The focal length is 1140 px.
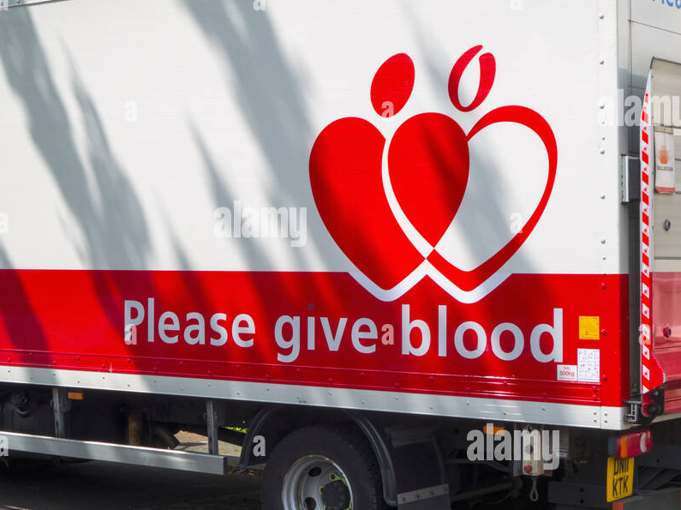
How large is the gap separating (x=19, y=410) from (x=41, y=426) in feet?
0.80

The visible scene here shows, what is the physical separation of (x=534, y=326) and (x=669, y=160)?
1059 millimetres

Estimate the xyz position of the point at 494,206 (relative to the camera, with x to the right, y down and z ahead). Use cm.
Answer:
(80, -26, 605)

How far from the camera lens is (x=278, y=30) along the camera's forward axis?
676 centimetres

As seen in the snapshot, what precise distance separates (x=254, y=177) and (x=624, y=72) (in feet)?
7.31

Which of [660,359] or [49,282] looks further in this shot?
[49,282]

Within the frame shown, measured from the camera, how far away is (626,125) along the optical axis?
5751mm

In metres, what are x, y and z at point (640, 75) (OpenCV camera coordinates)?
(1.51, -0.91, 5.91)

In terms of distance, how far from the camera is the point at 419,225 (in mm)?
6278

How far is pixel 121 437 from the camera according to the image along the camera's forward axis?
7.99m

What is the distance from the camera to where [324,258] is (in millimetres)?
6568

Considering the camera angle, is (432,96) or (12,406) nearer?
(432,96)

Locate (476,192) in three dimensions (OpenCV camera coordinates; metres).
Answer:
(0.72, -0.33, 6.11)

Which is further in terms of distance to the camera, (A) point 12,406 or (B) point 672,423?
(A) point 12,406

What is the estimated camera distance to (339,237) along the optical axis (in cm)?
652

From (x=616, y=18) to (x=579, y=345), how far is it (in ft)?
5.31

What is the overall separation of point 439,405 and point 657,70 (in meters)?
2.04

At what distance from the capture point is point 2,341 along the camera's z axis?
25.8ft

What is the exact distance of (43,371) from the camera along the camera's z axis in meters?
7.67

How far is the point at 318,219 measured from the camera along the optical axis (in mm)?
6603

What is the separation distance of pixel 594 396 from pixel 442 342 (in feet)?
2.87
